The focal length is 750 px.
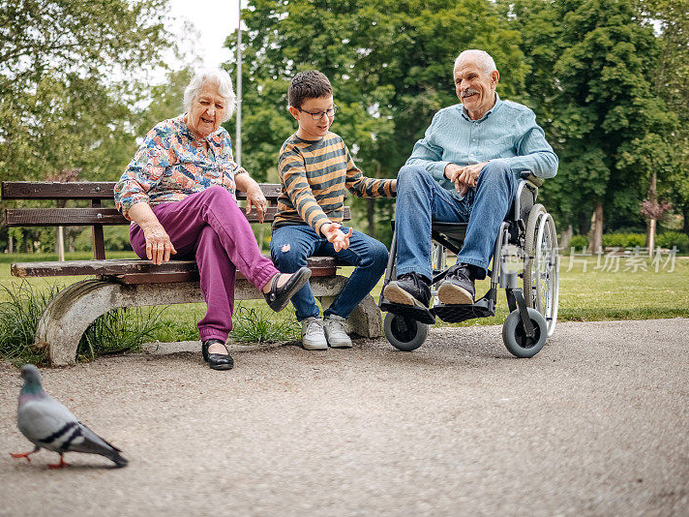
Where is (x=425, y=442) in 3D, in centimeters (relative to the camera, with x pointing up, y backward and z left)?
(-66, -269, -29)

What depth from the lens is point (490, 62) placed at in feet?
15.1

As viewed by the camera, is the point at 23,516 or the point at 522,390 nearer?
the point at 23,516

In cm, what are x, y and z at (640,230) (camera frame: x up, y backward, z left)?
(156, -4297, -1669)

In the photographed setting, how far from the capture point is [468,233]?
404 cm

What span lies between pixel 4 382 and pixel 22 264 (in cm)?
60

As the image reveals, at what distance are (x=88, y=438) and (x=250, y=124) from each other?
22759 mm

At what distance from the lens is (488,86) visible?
461 cm

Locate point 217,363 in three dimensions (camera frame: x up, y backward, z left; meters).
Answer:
(-0.55, -3.95, 0.67)

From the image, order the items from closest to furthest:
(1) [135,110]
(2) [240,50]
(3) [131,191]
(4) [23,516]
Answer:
(4) [23,516], (3) [131,191], (2) [240,50], (1) [135,110]

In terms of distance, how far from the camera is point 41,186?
4353mm

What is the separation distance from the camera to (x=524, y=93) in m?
27.8

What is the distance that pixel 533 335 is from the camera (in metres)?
4.38

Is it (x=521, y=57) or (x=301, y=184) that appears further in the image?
(x=521, y=57)

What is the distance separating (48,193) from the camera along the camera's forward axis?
14.3 ft

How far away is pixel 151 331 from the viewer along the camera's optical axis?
5.04m

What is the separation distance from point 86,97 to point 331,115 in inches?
640

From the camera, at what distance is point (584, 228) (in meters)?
39.4

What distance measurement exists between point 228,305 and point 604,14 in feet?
95.7

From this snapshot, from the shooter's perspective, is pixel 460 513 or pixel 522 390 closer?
pixel 460 513

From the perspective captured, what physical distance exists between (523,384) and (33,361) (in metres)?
2.60

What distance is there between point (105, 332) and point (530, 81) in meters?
28.2

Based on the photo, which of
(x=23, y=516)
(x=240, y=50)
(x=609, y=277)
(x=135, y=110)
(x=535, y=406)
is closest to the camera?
(x=23, y=516)
